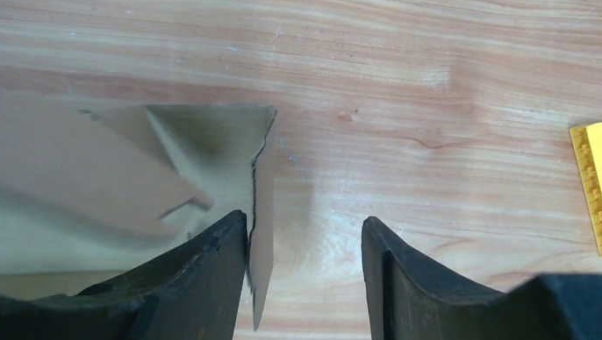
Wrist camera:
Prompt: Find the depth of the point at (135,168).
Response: 23.2 centimetres

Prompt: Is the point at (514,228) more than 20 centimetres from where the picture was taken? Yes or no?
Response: Yes

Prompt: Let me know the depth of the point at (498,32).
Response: 24.5 centimetres

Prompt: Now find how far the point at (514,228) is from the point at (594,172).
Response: 6.3 centimetres

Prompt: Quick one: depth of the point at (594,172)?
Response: 24.0 centimetres

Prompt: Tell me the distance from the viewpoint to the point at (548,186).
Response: 25.2 centimetres

